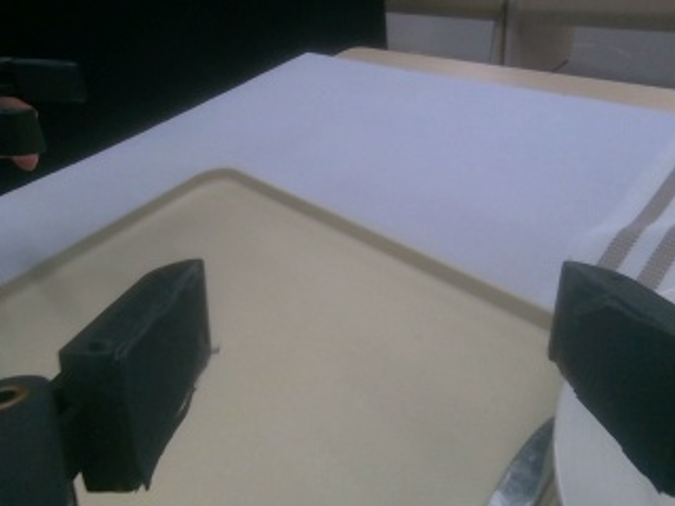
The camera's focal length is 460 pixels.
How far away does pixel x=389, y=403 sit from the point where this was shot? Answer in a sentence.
The range from the camera to pixel x=389, y=403 is 237 millimetres.

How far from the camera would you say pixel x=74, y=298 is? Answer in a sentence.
Seen from the camera, pixel x=74, y=298 lies at a depth of 340 millimetres.

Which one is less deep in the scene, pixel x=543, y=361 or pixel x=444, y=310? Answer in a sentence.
Measured from the camera, the closer of pixel x=543, y=361 and pixel x=444, y=310 is pixel x=543, y=361.

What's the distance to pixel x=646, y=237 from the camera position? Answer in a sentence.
Pixel x=646, y=237 sits 298 millimetres from the camera.

